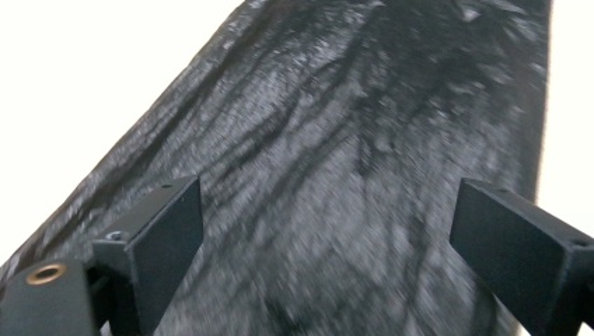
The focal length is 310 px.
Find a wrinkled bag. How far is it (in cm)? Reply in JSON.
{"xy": [336, 174], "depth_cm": 18.1}
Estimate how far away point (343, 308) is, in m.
0.15
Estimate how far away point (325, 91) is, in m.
0.20
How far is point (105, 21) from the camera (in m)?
0.23
